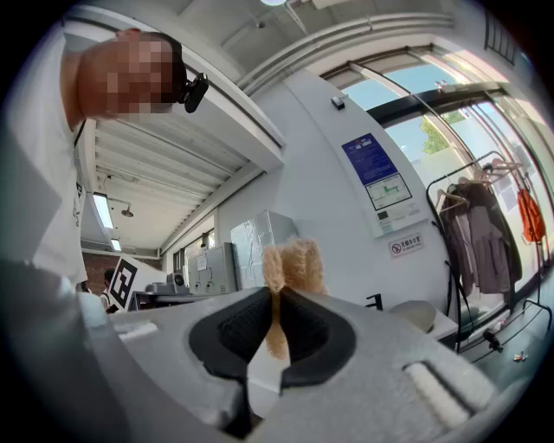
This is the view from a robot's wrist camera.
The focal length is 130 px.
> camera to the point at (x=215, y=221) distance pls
2.01 m
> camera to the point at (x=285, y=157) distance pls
1.45 m
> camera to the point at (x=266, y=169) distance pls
1.47 m
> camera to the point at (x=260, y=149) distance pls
1.19 m
